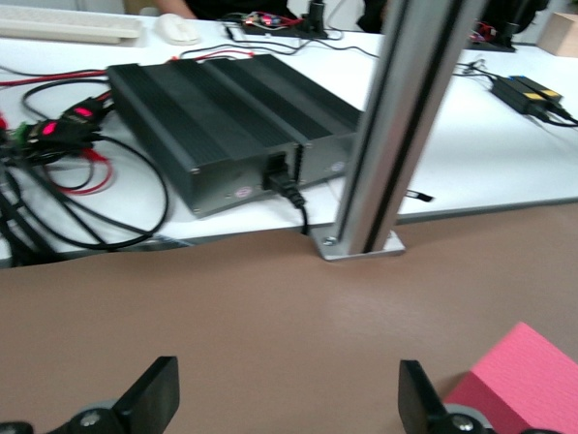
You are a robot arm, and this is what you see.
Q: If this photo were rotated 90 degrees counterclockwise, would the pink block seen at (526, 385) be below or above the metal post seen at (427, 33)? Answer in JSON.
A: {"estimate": "above"}
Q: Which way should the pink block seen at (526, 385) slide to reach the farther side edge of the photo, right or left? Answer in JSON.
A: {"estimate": "left"}
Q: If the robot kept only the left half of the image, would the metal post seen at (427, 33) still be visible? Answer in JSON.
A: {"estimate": "no"}
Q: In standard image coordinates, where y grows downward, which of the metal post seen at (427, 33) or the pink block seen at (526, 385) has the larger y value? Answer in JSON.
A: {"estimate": "the pink block"}
